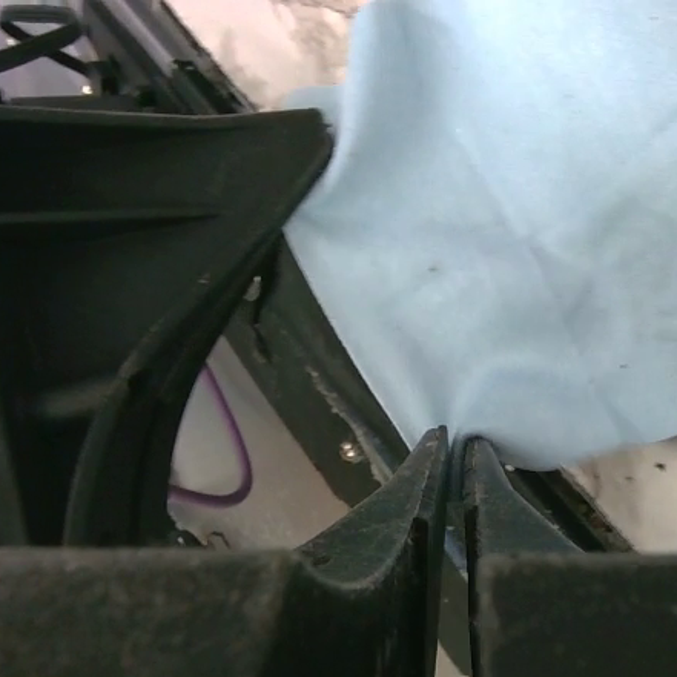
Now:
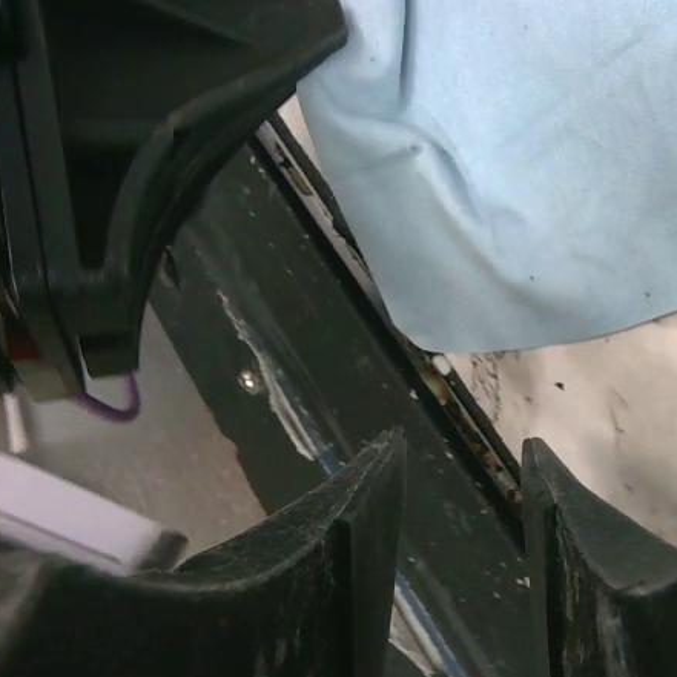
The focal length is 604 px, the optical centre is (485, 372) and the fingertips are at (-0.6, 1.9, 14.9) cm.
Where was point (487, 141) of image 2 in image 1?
[544, 217]
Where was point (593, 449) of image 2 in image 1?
out of view
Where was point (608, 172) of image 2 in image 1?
out of view
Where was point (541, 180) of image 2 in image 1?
[609, 256]
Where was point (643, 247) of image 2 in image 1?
out of view
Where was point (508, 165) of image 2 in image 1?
[572, 241]
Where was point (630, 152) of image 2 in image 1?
out of view
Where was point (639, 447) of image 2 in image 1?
out of view
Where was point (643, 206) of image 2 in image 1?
out of view
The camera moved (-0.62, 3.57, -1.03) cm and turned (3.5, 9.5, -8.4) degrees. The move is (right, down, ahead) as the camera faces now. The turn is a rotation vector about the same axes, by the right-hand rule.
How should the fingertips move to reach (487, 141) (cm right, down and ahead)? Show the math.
Match in image 1: (544, 217)
Lens distortion: small
Without the rotation = (544, 217) rotated by (-3.5, -9.5, 8.4) degrees = (463, 259)
Disparity in y = 259 − 141 = 118 px
Pixels from centre = 259 − 372 = -113 px
Depth = (focal length × move down − pixels from centre × move ahead) / disparity = (604 × 3.57 − (-113) × (-1.03)) / 118 = (2156.28 − 116.39) / 118 = 2039.89 / 118 = 17.3 cm
Right of the camera = (x − centre x) × depth / focal length = (487 − 485) × 17.3 / 604 = 0.1 cm
Down from the camera = (y − centre y) × depth / focal length = (141 − 372) × 17.3 / 604 = -6.6 cm
From the fingertips = (right, down, depth) − fingertips = (0.1, -6.6, 17.3) − (-0.6, 1.9, 14.9) = (0.7, -8.5, 2.4) cm
If I closed now, would that point be between the fingertips? no
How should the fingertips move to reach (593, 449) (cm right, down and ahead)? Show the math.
Match in image 1: out of view, so can't triangulate
Depth ≈ 17.0 cm
Right of the camera = (x − centre x) × depth / focal length = (593 − 485) × 17.0 / 604 = 3.0 cm
Down from the camera = (y − centre y) × depth / focal length = (449 − 372) × 17.0 / 604 = 2.2 cm
From the fingertips = (right, down, depth) − fingertips = (3.0, 2.2, 17.0) − (-0.6, 1.9, 14.9) = (3.6, 0.3, 2.1) cm
If I closed now, would that point be between the fingertips? maybe
